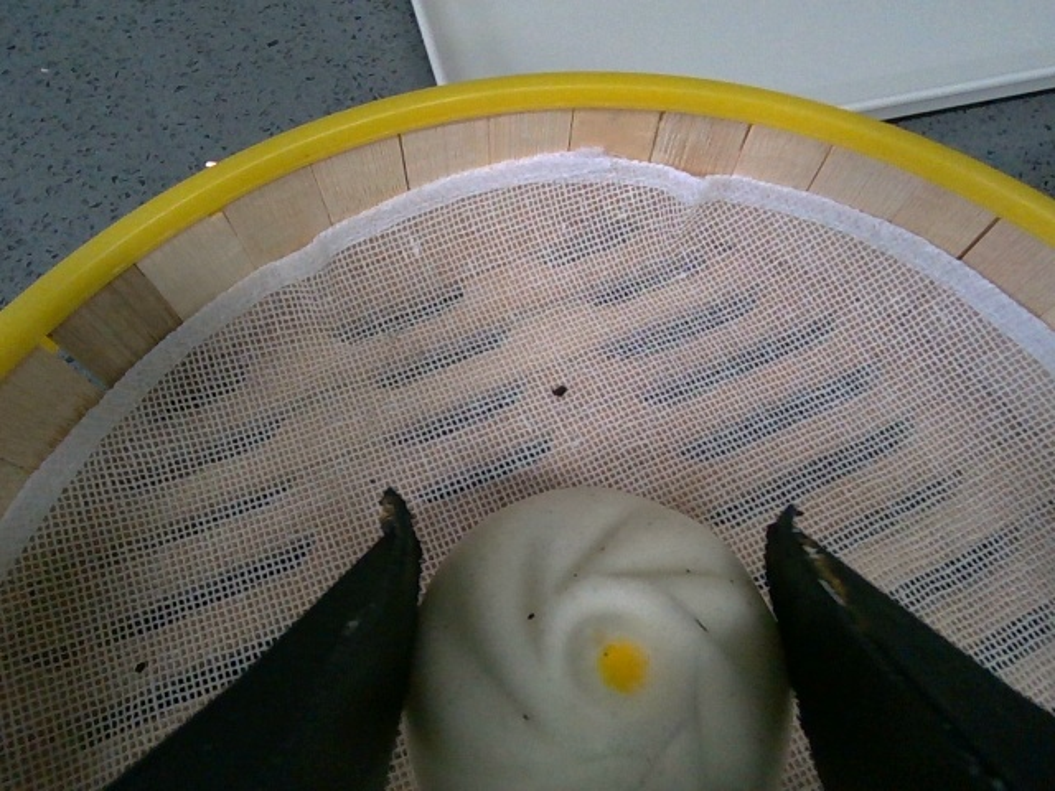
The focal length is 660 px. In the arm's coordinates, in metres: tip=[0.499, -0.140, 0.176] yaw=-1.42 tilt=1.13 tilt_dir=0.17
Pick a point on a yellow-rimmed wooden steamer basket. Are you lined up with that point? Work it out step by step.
Yellow-rimmed wooden steamer basket: at (144, 279)
Where the gripper would land if lowered vertically: (584, 543)
Gap right in the picture ≈ -0.075 m
Gap up in the picture ≈ 0.041 m
Picture right, in the arm's axes = (cos(yaw), sin(yaw)) = (cos(-1.42), sin(-1.42)) = (0.150, -0.989)
Picture up, in the arm's axes = (-sin(yaw), cos(yaw)) = (0.989, 0.150)
Move = gap right × picture right + gap up × picture up = -0.075 × (0.150, -0.989) + 0.041 × (0.989, 0.150) = (0.029, 0.080) m
New position = tip + move = (0.499, -0.140) + (0.029, 0.080) = (0.528, -0.060) m
Distance to move = √(0.029² + 0.080²) = 0.085 m
Lined up (within 0.02 m)? 0.085 ≥ 0.02, so no
